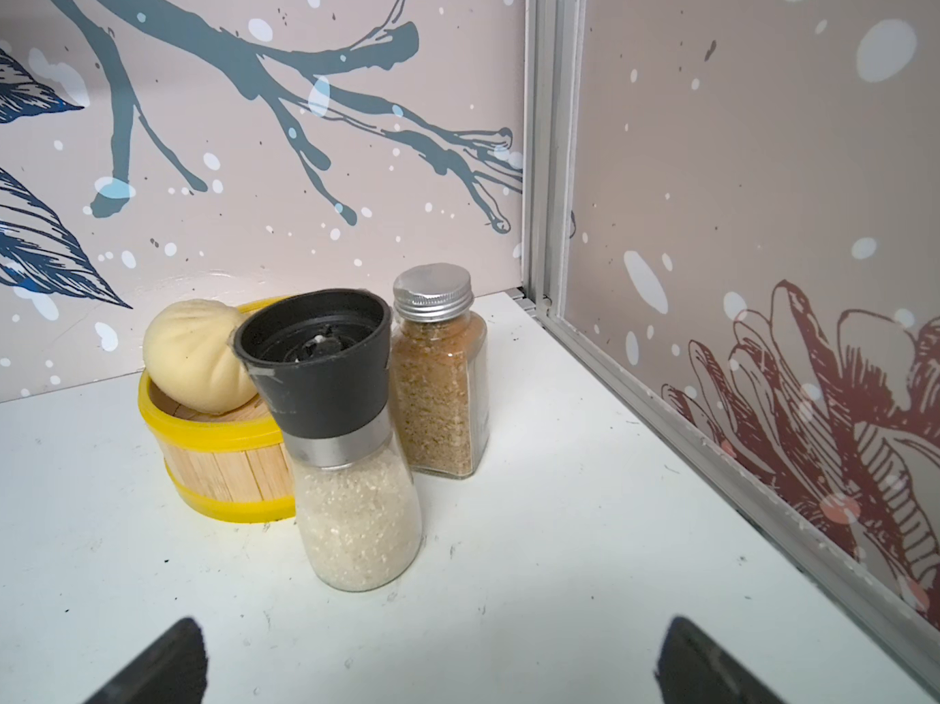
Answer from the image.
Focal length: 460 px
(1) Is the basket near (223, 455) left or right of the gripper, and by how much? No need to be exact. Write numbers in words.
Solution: eleven centimetres to the left
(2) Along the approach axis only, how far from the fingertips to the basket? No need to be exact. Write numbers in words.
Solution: fourteen centimetres
